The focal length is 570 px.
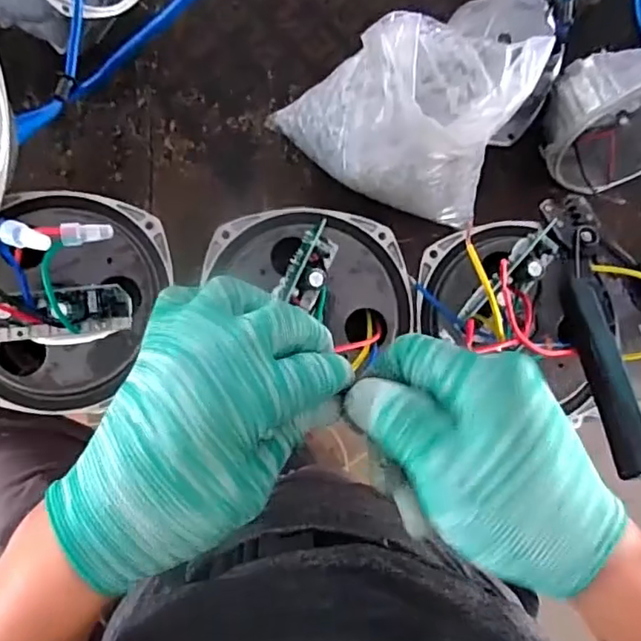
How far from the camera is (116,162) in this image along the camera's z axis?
1.949 ft

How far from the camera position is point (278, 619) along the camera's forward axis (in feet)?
0.954

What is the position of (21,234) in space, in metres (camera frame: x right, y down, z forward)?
(-0.133, -0.038, 0.251)

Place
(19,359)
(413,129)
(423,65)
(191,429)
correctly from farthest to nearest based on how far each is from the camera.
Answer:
(423,65)
(413,129)
(19,359)
(191,429)

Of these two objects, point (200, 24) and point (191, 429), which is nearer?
point (191, 429)

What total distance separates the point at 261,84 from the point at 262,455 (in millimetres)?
479

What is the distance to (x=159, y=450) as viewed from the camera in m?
0.233

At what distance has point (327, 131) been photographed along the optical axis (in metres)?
0.556

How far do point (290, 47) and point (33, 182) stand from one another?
0.302 m

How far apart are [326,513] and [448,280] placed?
0.610 ft

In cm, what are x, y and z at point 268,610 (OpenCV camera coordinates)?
(-2.8, 15.5, 29.8)

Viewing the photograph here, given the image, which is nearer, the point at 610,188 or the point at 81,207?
the point at 81,207

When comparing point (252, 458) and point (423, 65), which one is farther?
point (423, 65)

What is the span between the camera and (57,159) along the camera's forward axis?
58.1cm

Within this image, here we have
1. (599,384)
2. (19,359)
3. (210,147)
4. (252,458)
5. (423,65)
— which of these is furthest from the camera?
(210,147)

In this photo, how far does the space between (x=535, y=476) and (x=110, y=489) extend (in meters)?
0.174

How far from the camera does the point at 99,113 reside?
0.593 m

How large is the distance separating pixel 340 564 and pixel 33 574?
0.172m

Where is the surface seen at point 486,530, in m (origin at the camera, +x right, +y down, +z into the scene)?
(0.067, 0.085, 0.230)

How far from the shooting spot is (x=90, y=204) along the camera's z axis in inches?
13.94

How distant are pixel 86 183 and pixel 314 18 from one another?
300 millimetres

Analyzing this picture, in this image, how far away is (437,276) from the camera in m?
0.375

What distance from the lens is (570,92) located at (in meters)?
0.569
